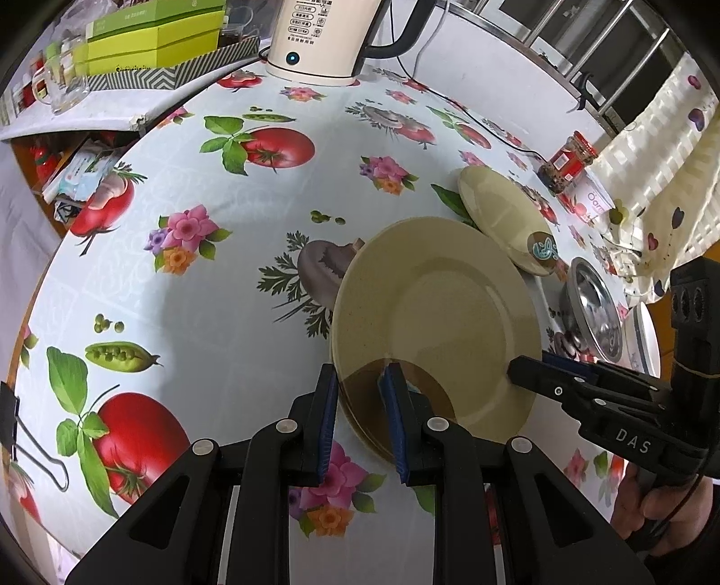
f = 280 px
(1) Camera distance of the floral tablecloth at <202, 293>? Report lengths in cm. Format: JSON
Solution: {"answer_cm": 14.4}
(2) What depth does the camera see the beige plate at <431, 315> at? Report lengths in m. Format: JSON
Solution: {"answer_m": 0.156}
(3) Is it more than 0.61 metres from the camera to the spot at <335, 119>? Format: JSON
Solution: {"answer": false}
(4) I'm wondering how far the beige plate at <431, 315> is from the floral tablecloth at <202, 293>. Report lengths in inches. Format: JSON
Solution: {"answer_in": 5.3}
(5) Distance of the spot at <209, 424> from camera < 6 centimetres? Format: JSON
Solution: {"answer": false}
